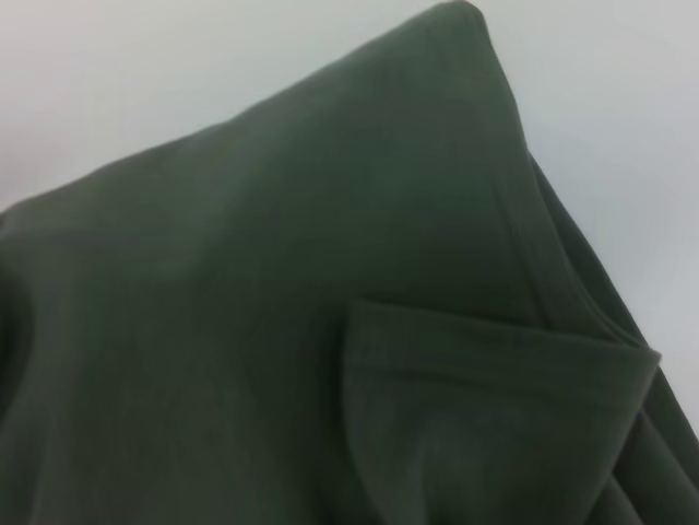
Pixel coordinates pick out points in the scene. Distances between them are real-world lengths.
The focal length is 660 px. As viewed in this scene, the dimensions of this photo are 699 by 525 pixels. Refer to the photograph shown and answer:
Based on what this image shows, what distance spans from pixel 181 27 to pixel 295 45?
0.044 m

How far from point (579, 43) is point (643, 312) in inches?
4.54

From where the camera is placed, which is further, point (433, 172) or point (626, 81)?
point (626, 81)

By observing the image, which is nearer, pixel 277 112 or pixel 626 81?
pixel 277 112

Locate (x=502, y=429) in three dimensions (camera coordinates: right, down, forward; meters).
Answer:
(0.047, 0.053, 0.213)

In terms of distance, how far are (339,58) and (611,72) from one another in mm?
115

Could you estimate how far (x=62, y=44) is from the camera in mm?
261

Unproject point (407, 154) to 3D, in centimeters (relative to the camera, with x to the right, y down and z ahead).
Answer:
(1.8, -3.8, 23.3)

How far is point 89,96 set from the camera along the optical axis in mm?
257

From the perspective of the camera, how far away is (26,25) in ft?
0.856

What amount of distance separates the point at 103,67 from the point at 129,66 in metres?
0.010

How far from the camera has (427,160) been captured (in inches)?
9.17

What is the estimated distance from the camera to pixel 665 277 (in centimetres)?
26.5

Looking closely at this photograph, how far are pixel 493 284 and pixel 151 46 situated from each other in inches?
6.31

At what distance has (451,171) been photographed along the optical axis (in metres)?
0.233

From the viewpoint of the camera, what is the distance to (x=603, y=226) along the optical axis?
0.266 meters

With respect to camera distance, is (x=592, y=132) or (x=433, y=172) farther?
(x=592, y=132)

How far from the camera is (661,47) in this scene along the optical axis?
0.285m

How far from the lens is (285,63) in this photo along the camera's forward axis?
0.264 metres

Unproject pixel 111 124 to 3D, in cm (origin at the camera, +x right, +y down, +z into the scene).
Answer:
(-9.3, -5.3, 25.5)

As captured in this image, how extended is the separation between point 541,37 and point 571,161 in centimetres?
5.5
